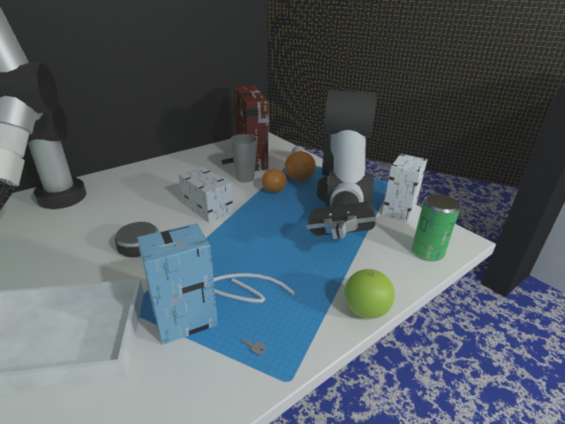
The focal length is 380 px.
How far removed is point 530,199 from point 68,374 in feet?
5.698

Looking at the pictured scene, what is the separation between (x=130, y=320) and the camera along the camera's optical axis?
0.577 m

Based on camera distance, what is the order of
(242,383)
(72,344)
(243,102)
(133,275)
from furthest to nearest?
(243,102) → (133,275) → (72,344) → (242,383)

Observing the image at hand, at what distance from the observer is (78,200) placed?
3.017 ft

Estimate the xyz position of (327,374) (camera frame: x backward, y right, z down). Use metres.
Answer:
(-0.564, 0.067, 0.239)

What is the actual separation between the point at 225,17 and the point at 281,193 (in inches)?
21.77

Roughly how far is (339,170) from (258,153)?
31.6 cm

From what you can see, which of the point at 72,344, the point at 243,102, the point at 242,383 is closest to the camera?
the point at 242,383

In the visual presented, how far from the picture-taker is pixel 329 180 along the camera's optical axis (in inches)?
32.72

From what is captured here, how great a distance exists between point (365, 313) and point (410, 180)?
0.358 meters

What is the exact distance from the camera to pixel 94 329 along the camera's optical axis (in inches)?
23.66

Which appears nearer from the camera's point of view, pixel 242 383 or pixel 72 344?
pixel 242 383

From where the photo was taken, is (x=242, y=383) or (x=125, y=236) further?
(x=125, y=236)

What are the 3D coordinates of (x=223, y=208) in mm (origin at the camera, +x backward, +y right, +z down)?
(-877, -135, -9)

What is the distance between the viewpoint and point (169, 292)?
1.767 feet

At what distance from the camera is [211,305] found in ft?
1.927

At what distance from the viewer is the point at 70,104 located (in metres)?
0.953

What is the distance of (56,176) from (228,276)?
497mm

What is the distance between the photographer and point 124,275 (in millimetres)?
713

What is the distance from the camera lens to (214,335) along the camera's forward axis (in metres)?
0.600

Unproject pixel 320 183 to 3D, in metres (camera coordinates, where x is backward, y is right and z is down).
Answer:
(-0.964, 0.097, -0.072)

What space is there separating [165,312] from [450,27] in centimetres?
267.7
